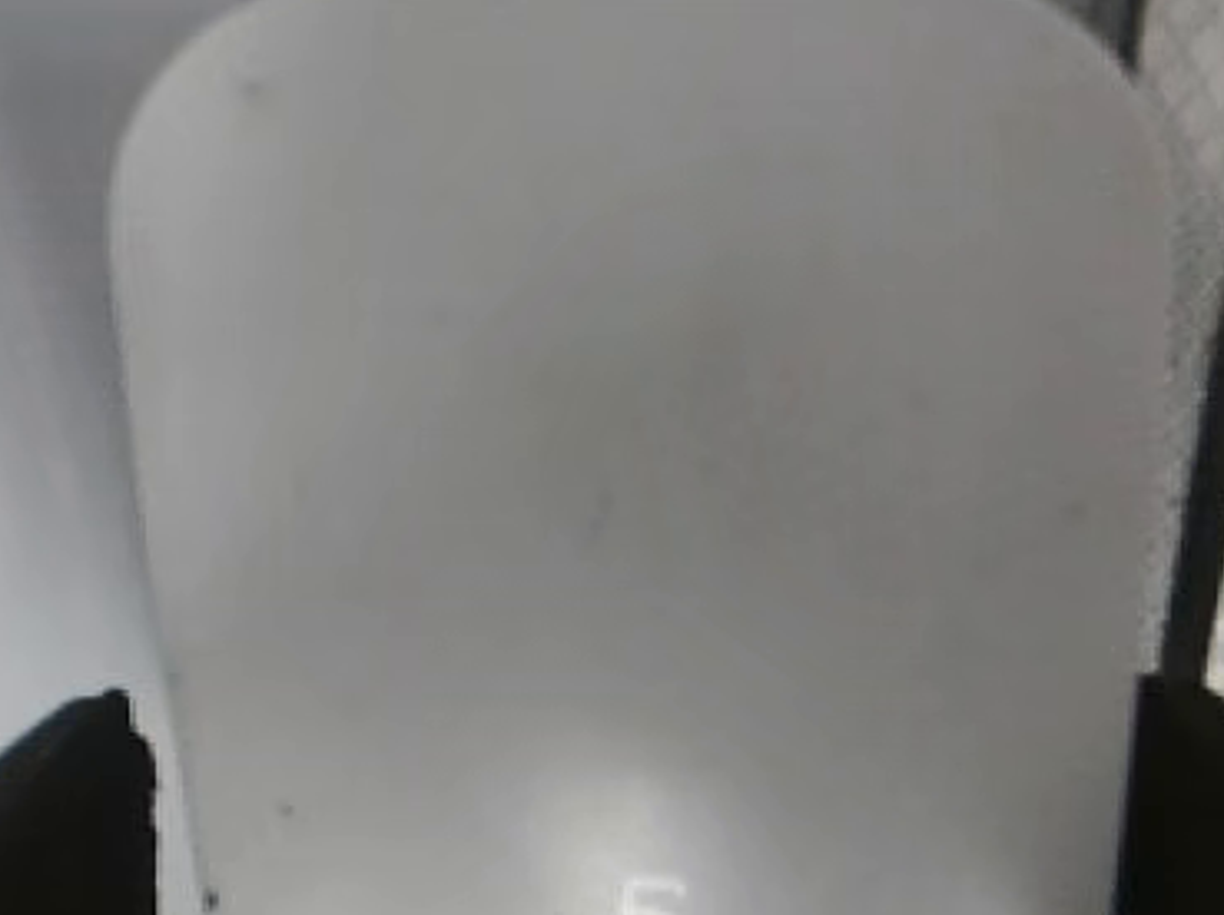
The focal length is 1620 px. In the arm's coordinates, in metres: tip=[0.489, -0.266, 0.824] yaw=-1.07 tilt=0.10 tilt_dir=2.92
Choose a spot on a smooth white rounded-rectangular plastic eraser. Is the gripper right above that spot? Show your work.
Smooth white rounded-rectangular plastic eraser: at (635, 618)
Where the gripper would land: (625, 795)
Gap right in the image ≈ 0.001 m
Gap up in the image ≈ 0.021 m
Image right, in the arm's axes = (cos(yaw), sin(yaw)) = (cos(-1.07), sin(-1.07)) = (0.480, -0.877)
Image up, in the arm's axes = (-sin(yaw), cos(yaw)) = (0.877, 0.480)
Move = gap right × image right + gap up × image up = 0.001 × (0.480, -0.877) + 0.021 × (0.877, 0.480) = (0.019, 0.009) m
Goal = tip + move = (0.489, -0.266) + (0.019, 0.009) = (0.508, -0.257) m
Distance to move = √(0.019² + 0.009²) = 0.021 m
Lined up (within 0.02 m)? 0.021 ≥ 0.02, so no
